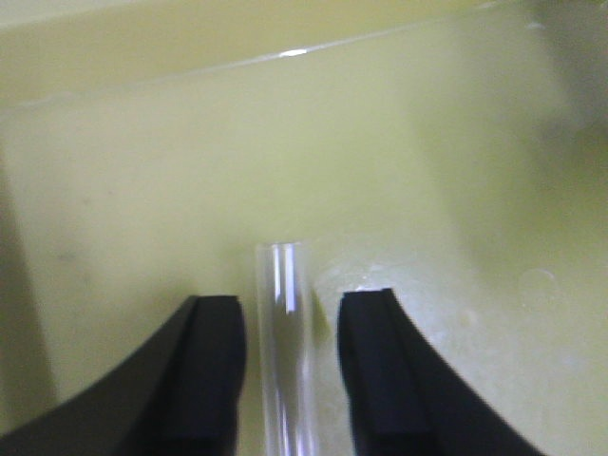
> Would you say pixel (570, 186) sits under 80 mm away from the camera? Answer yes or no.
no
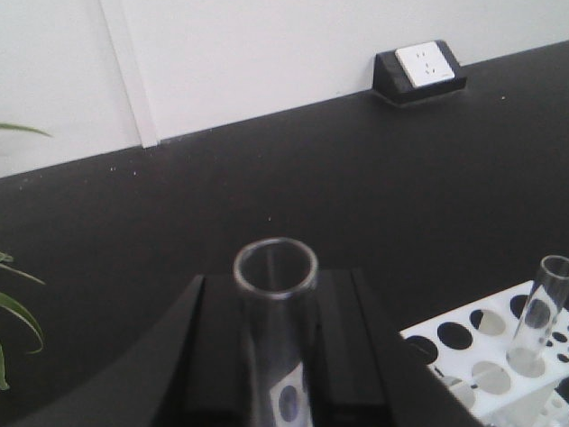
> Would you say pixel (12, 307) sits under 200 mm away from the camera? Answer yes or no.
no
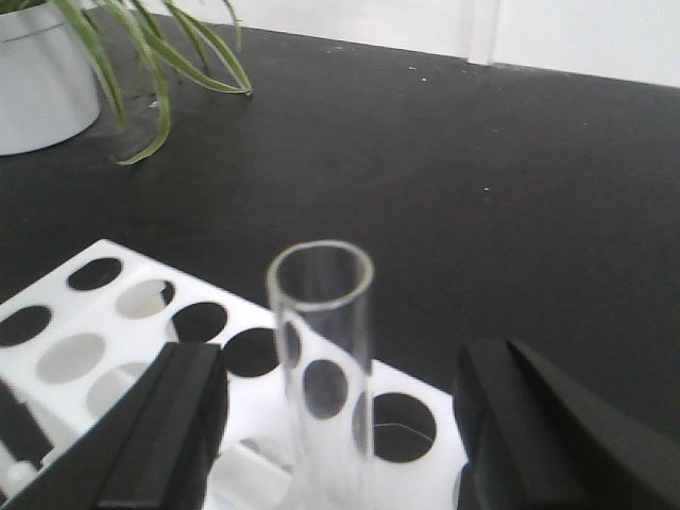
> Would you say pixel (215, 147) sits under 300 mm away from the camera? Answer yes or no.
no
